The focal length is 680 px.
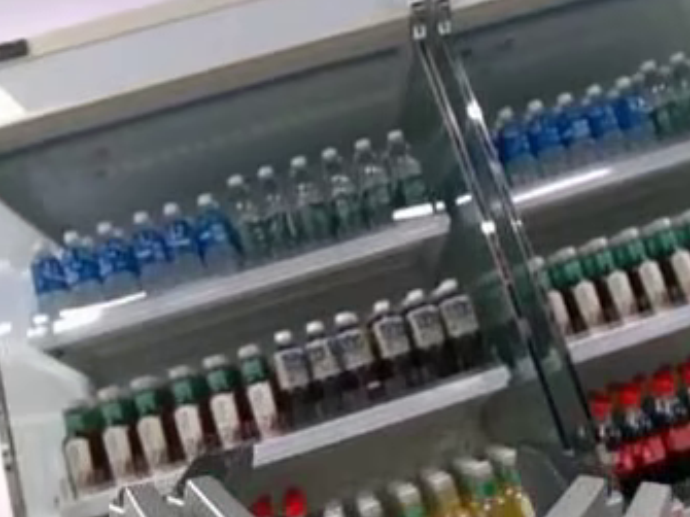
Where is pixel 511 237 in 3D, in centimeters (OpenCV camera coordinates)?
(30.7, -3.6, 125.9)

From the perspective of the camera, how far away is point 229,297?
1.35m

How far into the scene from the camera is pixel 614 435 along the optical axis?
1299 millimetres

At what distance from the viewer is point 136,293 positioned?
135.8cm

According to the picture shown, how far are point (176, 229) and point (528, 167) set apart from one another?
767mm

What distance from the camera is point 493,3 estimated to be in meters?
1.40

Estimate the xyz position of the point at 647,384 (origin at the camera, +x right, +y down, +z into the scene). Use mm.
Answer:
(616, 256, 1369)

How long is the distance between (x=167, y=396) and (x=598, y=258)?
925mm

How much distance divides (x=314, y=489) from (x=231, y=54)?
95.5 centimetres

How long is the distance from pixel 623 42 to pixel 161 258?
1175 millimetres

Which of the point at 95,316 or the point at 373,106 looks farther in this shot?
the point at 373,106

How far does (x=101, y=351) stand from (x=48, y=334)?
13.4 cm

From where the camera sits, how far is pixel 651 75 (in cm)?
157.2

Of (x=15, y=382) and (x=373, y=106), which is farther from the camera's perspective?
(x=373, y=106)

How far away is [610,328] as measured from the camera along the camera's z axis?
4.483 ft

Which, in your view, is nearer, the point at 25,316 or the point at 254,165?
the point at 25,316

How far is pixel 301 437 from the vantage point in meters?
1.25

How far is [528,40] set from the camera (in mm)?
1528

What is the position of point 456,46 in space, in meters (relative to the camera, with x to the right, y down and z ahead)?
(0.222, -0.421, 1.384)

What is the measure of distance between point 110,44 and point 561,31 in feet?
3.13

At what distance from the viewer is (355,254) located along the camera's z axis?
1.38 metres
